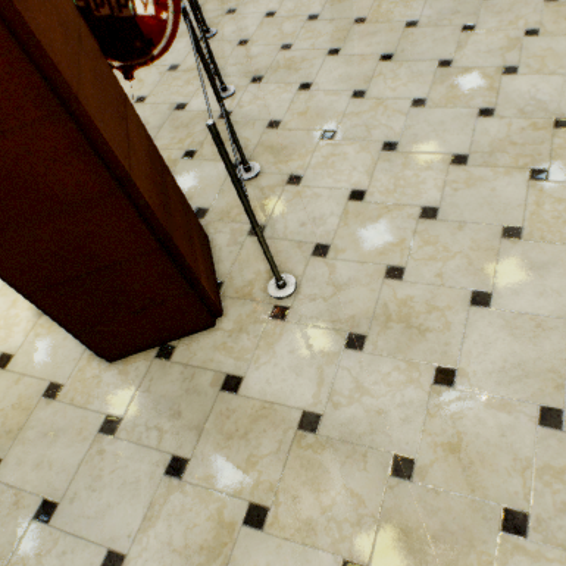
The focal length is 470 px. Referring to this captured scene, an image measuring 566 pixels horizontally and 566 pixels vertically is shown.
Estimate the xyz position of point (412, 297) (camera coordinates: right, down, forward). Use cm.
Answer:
(64, 8, 227)

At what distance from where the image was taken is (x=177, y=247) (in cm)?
209

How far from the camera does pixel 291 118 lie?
341cm

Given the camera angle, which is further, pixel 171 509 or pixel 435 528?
pixel 171 509

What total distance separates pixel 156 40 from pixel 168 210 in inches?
29.8

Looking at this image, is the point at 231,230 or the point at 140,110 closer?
the point at 231,230

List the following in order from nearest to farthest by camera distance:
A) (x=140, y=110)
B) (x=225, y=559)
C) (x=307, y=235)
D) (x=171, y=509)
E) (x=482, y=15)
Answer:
(x=225, y=559) → (x=171, y=509) → (x=307, y=235) → (x=482, y=15) → (x=140, y=110)

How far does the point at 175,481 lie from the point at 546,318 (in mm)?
1794

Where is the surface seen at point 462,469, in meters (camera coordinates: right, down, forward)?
(0.70, 0.73, 1.73)

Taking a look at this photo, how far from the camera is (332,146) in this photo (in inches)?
123

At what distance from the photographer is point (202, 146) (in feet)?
11.4

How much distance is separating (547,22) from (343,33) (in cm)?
148

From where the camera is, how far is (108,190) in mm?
1763

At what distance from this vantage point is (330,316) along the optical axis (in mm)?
2330

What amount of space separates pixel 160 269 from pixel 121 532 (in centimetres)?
113

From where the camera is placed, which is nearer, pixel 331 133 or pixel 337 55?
pixel 331 133

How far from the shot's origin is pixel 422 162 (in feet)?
9.25

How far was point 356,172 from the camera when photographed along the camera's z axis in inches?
115

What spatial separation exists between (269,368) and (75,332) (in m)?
0.93

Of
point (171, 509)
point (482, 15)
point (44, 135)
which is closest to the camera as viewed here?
point (44, 135)

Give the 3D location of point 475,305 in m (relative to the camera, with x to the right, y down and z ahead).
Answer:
(0.91, 0.11, 2.15)

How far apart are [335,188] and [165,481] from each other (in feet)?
6.10

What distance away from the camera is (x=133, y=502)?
6.61 feet
